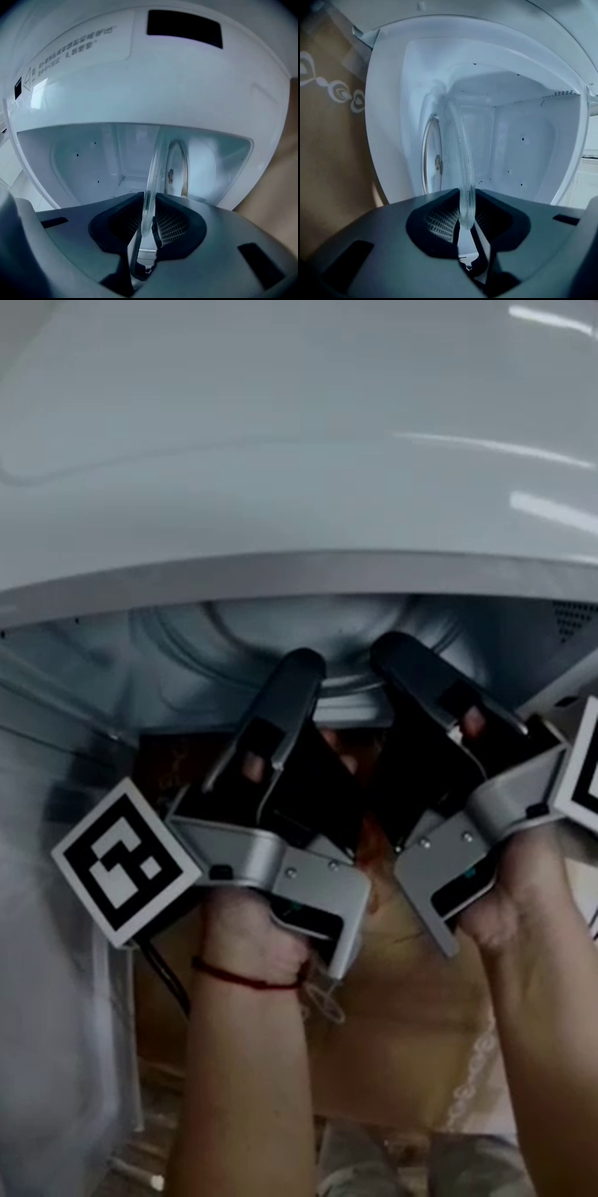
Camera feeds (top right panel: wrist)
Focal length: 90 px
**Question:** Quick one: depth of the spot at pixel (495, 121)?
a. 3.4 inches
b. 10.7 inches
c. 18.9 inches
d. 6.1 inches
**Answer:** b.

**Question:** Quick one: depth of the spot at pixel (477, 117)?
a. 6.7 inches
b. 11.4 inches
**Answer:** b.

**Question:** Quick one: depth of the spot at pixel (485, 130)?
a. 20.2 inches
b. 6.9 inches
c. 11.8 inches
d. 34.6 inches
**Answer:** c.

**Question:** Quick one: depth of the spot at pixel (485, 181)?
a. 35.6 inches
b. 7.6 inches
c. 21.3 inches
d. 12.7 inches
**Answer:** d.

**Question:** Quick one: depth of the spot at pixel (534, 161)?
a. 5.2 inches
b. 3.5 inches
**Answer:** a.

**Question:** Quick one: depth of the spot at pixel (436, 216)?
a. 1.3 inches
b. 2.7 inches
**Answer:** b.

